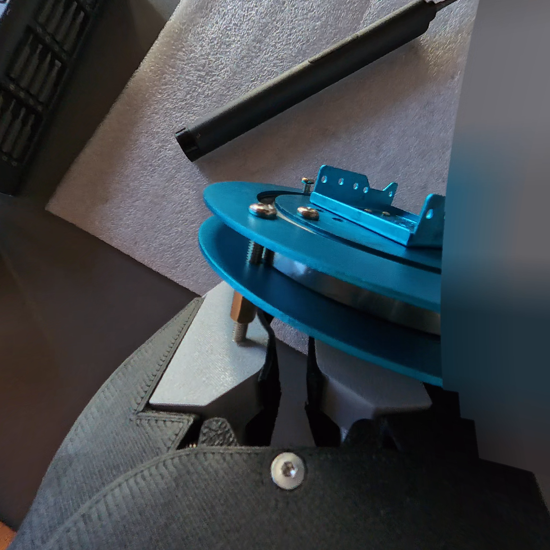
the depth at the surface at (324,179) in cm?
Answer: I'd say 11.0 centimeters.
Say the depth of the surface at (90,89). (Unit: cm)
Answer: It's about 19.0 centimeters away.
How far is the surface at (57,209) from where the picture was taken in cm?
Answer: Its depth is about 18.0 centimeters.
Between the surface at (92,424) and the surface at (414,191), which is nearer the lens?
Answer: The surface at (92,424) is nearer the lens.
I'd like the distance from the camera to the surface at (203,322). (Unit: cm)
Answer: That's 9.3 centimeters.
how far away is the surface at (134,124) from the camera in this shot
(Unit: cm)
Answer: 18.1 centimeters, roughly.
I need the actual distance from the surface at (414,191) to the surface at (57,209), not the on-screen one. (Unit: cm)
Answer: Roughly 20.5 centimeters in a straight line.
Between the surface at (324,179) and the surface at (90,89), what's the distance in cm?
Answer: About 17.5 centimeters.
